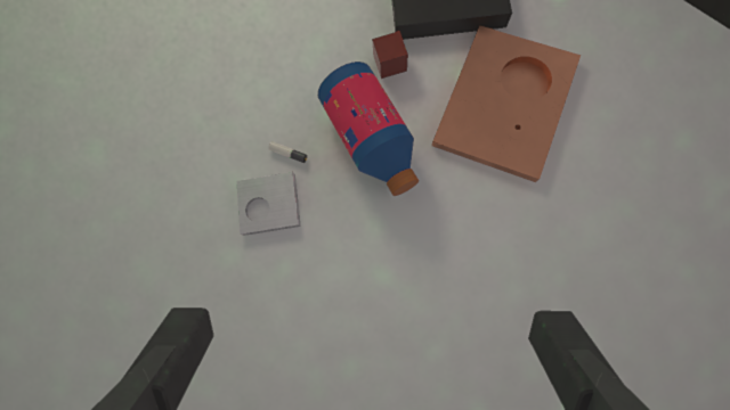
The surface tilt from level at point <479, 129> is 0 deg.
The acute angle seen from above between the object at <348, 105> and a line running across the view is 62 deg.
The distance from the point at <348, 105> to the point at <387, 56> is 8.9 centimetres.
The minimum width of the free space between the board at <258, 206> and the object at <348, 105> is 6.4 centimetres.
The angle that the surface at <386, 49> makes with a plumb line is 90 deg.
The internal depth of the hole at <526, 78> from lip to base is 1.1 centimetres.
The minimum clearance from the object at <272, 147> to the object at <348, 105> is 4.4 centimetres.
